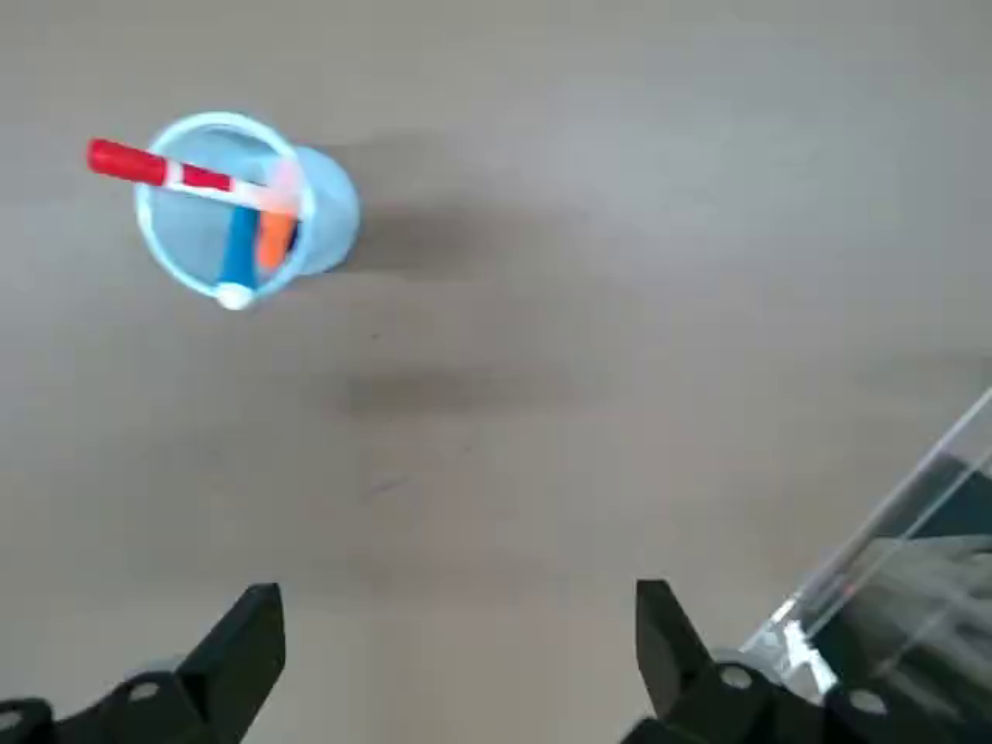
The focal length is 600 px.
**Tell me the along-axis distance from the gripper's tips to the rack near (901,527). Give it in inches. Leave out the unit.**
9.4

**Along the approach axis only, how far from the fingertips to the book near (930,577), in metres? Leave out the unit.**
0.207

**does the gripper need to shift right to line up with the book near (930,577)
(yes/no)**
yes

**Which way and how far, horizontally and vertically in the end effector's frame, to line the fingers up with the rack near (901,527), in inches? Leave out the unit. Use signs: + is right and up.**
+11.0, -3.0

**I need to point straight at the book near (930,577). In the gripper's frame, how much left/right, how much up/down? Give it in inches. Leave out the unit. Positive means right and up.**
+10.9, -3.8

